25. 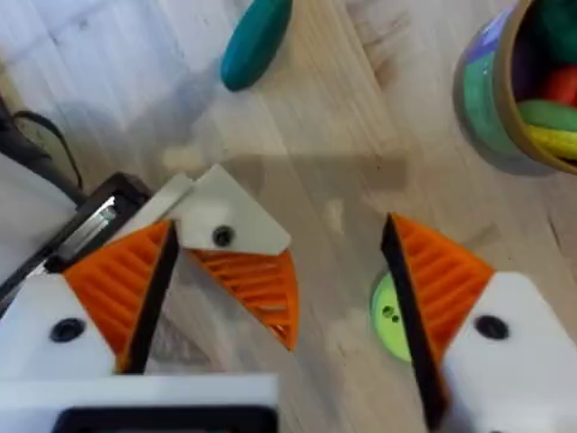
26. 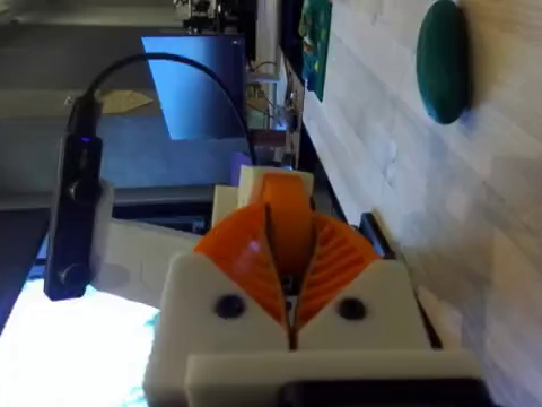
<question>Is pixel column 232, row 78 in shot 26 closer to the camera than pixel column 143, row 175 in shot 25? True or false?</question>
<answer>false</answer>
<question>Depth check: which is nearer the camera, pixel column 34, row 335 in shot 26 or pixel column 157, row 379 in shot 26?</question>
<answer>pixel column 157, row 379 in shot 26</answer>
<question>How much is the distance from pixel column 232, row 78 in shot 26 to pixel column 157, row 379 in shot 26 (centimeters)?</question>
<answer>166.4cm</answer>
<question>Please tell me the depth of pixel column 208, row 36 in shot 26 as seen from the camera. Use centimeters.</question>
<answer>152.0cm</answer>
